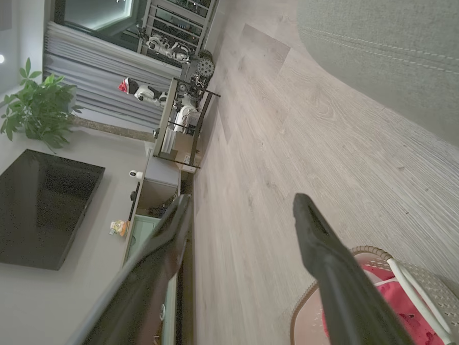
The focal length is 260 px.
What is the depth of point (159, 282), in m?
0.081
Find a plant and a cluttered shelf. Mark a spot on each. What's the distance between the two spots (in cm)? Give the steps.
Plant: at (39, 105), depth ≈ 295.9 cm
Cluttered shelf: at (185, 115), depth ≈ 312.5 cm
Offset in the image plane ≈ 169.0 cm
Depth offset = 312.5 − 295.9 = 16.6 cm
Distance = √(offset in the image plane² + depth offset²) = √(169.0² + 16.6²) = 169.8 cm
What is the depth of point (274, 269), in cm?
89.4
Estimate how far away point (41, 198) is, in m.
2.111
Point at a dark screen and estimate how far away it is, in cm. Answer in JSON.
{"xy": [27, 207], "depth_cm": 200.5}
